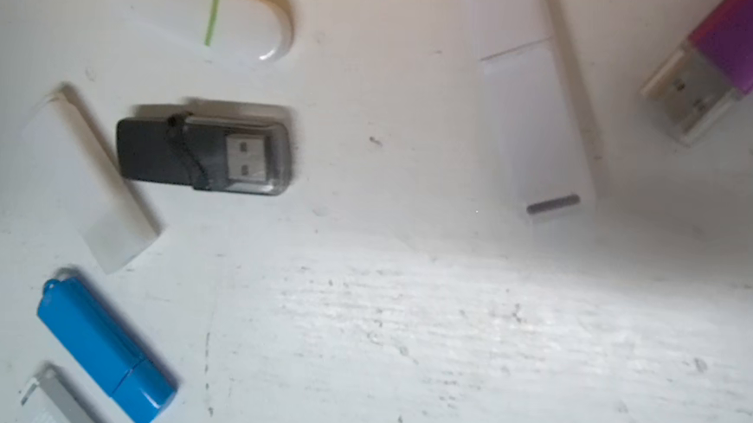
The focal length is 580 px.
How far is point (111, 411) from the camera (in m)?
0.196
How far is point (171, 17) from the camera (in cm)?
15.9
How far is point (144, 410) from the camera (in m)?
0.183
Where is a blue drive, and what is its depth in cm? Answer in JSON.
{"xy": [76, 318], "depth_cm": 18.3}
